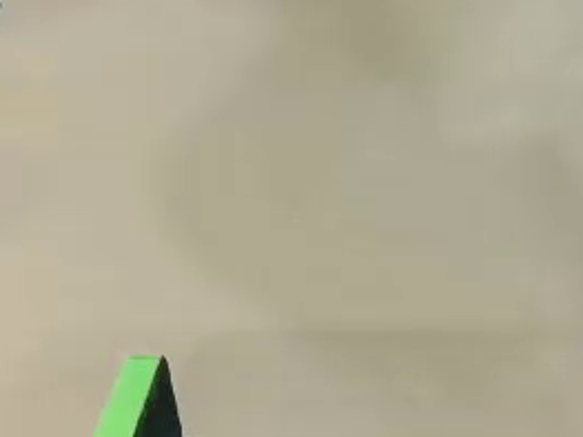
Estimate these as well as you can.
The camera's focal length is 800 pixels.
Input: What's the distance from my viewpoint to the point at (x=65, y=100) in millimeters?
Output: Around 605mm.
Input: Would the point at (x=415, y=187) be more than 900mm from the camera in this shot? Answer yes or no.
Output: No.
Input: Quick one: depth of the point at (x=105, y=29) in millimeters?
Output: Around 625mm.
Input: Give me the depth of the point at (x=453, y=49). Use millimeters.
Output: Around 579mm.
